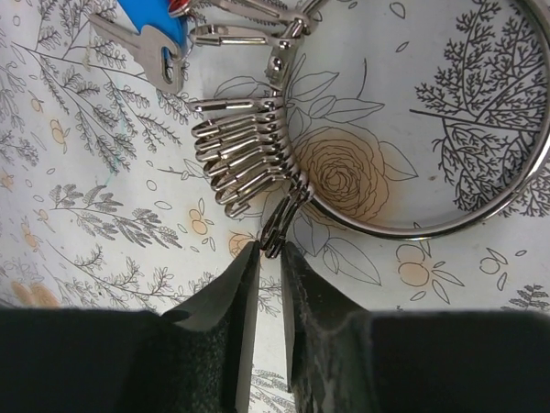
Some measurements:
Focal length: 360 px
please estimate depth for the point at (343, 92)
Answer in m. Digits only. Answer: 0.115
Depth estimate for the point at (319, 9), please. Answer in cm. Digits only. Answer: 10.8
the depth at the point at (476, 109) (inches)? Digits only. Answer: 3.9
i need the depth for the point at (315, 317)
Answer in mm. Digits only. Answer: 75
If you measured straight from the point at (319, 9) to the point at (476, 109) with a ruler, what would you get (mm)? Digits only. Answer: 55
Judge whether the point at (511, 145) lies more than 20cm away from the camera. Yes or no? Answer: no
